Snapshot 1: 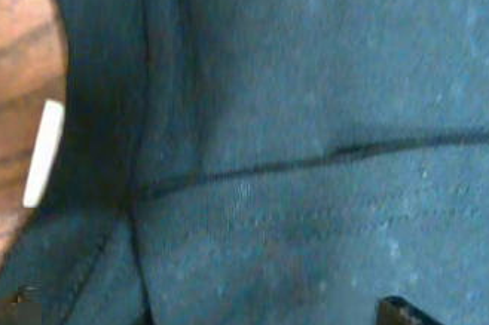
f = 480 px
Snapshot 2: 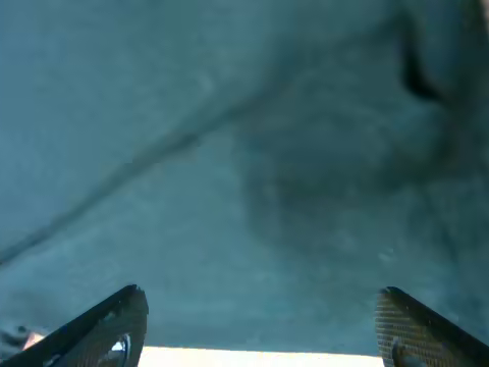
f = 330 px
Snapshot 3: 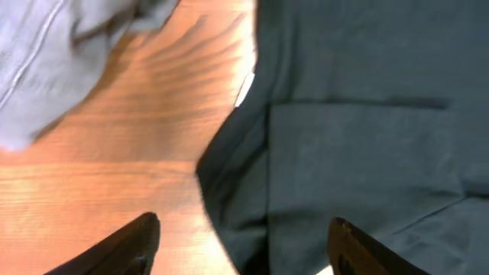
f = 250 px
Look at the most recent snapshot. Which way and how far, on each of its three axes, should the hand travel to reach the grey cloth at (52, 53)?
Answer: Should be 0.099 meters left, 0.056 meters up and 0.062 meters forward.
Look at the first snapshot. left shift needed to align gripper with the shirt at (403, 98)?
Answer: no
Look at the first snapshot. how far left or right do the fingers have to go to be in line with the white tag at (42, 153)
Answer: For the white tag at (42, 153): 0.040 meters left.
